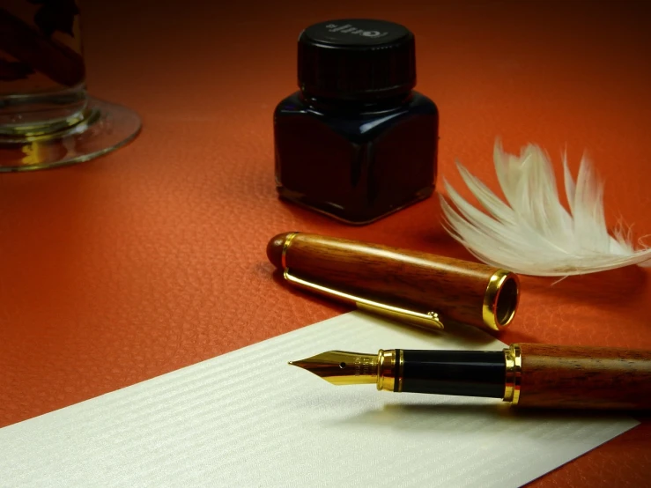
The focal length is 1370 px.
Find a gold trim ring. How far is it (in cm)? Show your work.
Pixel: (513, 373)
Opposite edges: (512, 403), (514, 343)
Span in the image = sqrt((514 - 512)**2 + (403 - 343)**2) = 60 px
True span ~ 1.3 cm
Distance from the camera = focal length * true span / span in the image = 1370 * 1.3 / 60 = 29.7 cm
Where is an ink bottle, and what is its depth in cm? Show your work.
Pixel: (355, 123)
Opposite edges: (353, 224), (358, 19)
Span in the image = sqrt((358 - 353)**2 + (224 - 19)**2) = 205 px
True span ~ 5.7 cm
Distance from the camera = focal length * true span / span in the image = 1370 * 5.7 / 205 = 38.1 cm
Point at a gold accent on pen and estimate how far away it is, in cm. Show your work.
Pixel: (371, 304)
Opposite edges: (283, 274), (441, 327)
Span in the image = sqrt((441 - 283)**2 + (327 - 274)**2) = 167 px
True span ~ 4.1 cm
Distance from the camera = focal length * true span / span in the image = 1370 * 4.1 / 167 = 33.6 cm
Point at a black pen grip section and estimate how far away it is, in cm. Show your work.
Pixel: (454, 373)
Opposite edges: (403, 370), (504, 374)
Span in the image = sqrt((504 - 403)**2 + (374 - 370)**2) = 101 px
True span ~ 2.2 cm
Distance from the camera = focal length * true span / span in the image = 1370 * 2.2 / 101 = 29.8 cm
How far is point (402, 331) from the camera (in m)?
0.336
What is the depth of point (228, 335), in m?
0.337
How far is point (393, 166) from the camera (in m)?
0.385
